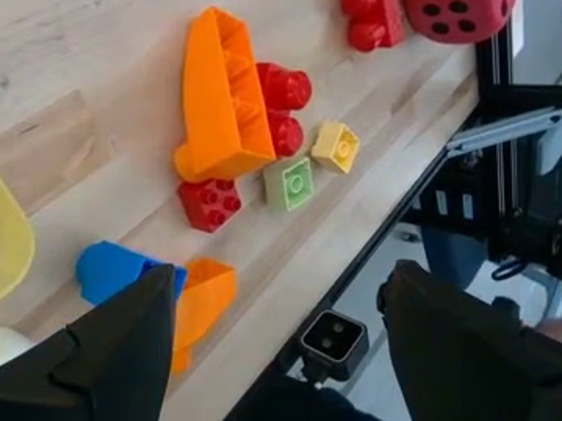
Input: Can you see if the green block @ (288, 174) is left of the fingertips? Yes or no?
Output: No.
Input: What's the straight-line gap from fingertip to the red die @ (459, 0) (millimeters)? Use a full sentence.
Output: The red die @ (459, 0) lies roughly 438 millimeters from the fingertips.
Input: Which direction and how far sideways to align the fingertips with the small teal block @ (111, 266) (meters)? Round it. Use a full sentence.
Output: Compared with the fingertips, the small teal block @ (111, 266) sits off to the side by 0.07 meters left.
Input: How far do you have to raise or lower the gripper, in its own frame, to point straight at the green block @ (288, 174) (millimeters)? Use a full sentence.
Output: For the arm to point straight at the green block @ (288, 174), its up/down shift in the gripper's frame is 59 millimeters down.
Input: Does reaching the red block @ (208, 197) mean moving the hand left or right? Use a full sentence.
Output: With the gripper as reference, the red block @ (208, 197) sits to the left.
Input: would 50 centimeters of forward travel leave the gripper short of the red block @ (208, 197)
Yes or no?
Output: No.
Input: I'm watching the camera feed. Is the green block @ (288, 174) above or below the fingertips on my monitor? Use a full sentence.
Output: The green block @ (288, 174) appears above the fingertips in the picture.
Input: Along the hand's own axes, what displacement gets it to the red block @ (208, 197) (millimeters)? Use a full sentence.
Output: Using the gripper's own axes, the move from the fingertips to the red block @ (208, 197) is 26 millimeters left, 55 millimeters down and 200 millimeters forward.
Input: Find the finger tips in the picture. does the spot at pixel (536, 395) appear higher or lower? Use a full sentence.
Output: The spot at pixel (536, 395) is lower in the picture.
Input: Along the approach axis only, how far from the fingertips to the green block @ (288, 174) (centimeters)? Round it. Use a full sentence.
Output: To be level with the green block @ (288, 174), the gripper must still advance 26 centimeters.
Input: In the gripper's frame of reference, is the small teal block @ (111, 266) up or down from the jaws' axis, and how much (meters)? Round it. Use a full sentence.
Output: The up/down move of the end effector in its own frame that lines it up with the small teal block @ (111, 266) is 0.07 meters down.
